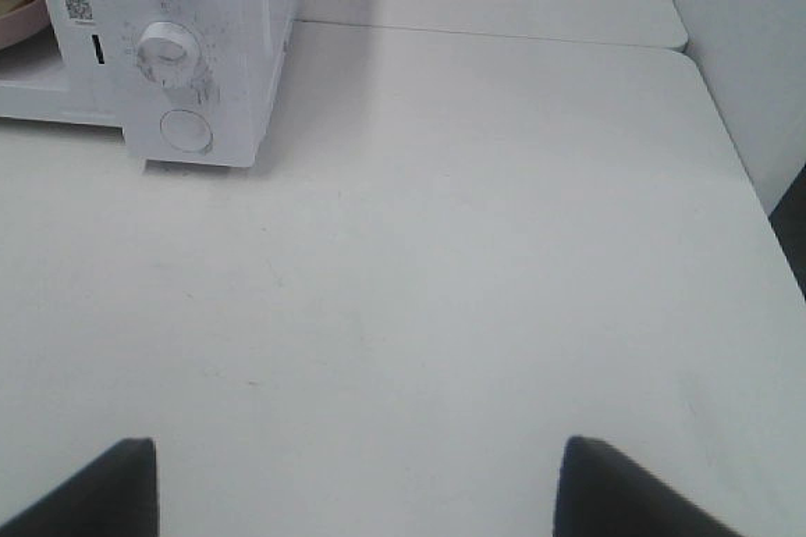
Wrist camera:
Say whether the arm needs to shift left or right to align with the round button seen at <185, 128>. left
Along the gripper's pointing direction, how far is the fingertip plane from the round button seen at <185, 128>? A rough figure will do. 16 in
